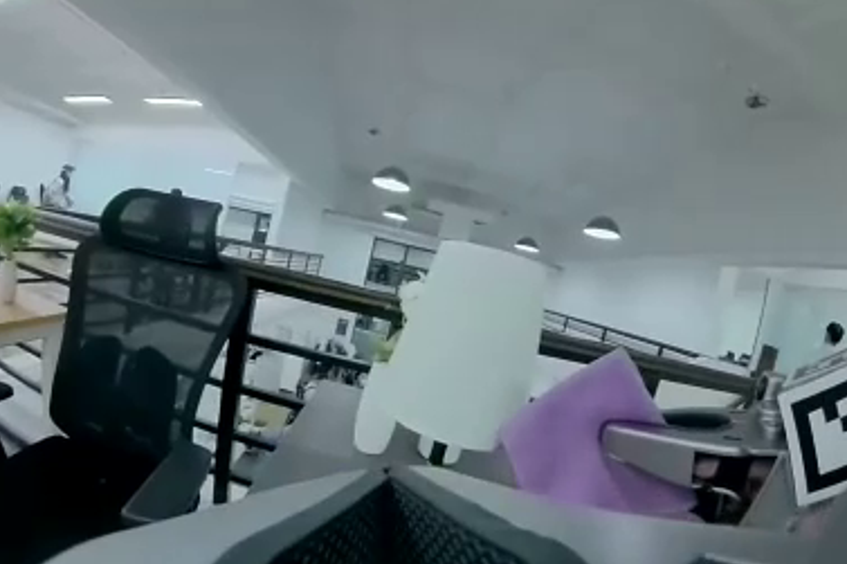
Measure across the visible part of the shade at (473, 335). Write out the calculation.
Real size ≈ 17.2 cm
Endpoints: (439, 439), (502, 251)
Size in the image = √((502 − 439)² + (439 − 251)²) = 198 px
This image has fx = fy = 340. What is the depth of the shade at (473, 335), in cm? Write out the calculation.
Depth = focal length × real size / size in the image = 340 × 17.2 / 198 = 29.5 cm
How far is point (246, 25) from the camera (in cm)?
225.8
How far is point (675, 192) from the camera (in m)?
3.754
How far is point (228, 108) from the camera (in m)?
2.752
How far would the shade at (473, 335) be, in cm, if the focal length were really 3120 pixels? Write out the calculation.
Depth = focal length × real size / size in the image = 3120 × 17.2 / 198 = 271.0 cm
